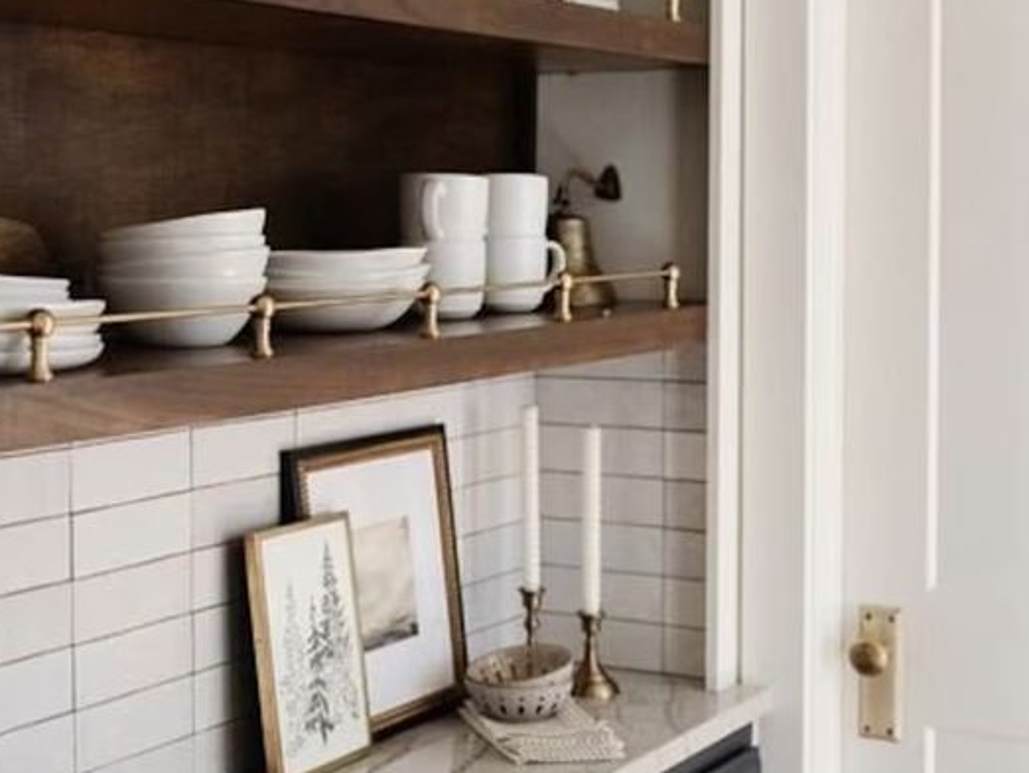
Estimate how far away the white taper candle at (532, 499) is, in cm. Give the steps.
Endpoints: (532, 406), (531, 591)
True size ≈ 22.6 cm
Size in the image = √((532 − 531)² + (591 − 406)²) = 185 px
Focal length ≈ 2020 px
Distance = focal length × true size ÷ size in the image = 2020 × 22.6 ÷ 185 = 246.8 cm
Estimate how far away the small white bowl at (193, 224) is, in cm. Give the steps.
Endpoints: (102, 235), (265, 229)
True size ≈ 13.9 cm
Size in the image = √((265 − 102)² + (235 − 229)²) = 163 px
Distance = focal length × true size ÷ size in the image = 2020 × 13.9 ÷ 163 = 172.3 cm
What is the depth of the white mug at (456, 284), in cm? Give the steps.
Endpoints: (456, 239), (456, 322)
True size ≈ 8.7 cm
Size in the image = 322 − 239 = 83 px
Distance = focal length × true size ÷ size in the image = 2020 × 8.7 ÷ 83 = 211.7 cm
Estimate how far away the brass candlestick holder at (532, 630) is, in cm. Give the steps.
Endpoints: (531, 589), (531, 663)
True size ≈ 9.0 cm
Size in the image = 663 − 589 = 74 px
Distance = focal length × true size ÷ size in the image = 2020 × 9.0 ÷ 74 = 245.7 cm
